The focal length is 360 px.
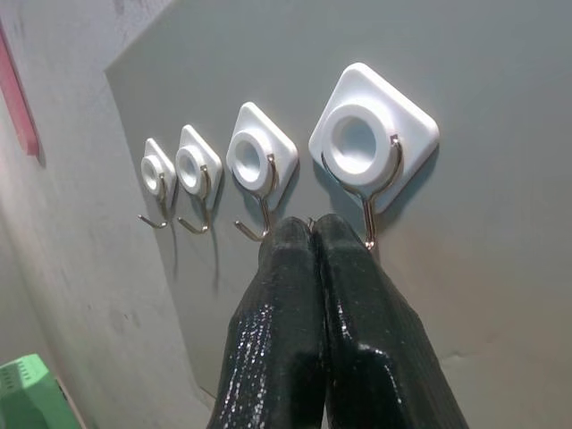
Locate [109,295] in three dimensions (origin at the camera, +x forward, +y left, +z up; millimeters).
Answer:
(511, 256, -121)

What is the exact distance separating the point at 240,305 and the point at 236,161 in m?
0.122

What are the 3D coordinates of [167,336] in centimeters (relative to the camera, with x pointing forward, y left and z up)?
(35.7, 12.0, -12.6)

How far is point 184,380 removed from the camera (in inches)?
13.83

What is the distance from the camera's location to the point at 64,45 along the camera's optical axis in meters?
0.364

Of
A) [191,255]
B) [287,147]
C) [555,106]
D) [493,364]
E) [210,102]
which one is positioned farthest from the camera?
[191,255]

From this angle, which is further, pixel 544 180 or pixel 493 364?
pixel 493 364

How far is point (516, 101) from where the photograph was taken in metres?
0.096

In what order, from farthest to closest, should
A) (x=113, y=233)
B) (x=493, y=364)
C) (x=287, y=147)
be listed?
1. (x=113, y=233)
2. (x=287, y=147)
3. (x=493, y=364)

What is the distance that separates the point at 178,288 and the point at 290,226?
23.8 centimetres

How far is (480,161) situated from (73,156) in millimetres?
484

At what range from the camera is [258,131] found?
0.167 metres

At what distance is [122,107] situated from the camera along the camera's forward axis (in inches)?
11.46

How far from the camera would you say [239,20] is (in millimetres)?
161

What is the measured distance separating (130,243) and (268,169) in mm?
262

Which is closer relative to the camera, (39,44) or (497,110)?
(497,110)

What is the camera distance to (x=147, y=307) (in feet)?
1.265

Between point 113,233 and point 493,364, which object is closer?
point 493,364

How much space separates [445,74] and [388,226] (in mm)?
55

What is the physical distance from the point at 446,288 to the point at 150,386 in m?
0.465

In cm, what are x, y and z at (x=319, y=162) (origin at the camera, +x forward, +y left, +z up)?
(14.2, -1.3, 1.9)

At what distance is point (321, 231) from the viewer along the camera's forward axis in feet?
0.288

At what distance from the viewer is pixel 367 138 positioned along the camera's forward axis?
0.123m
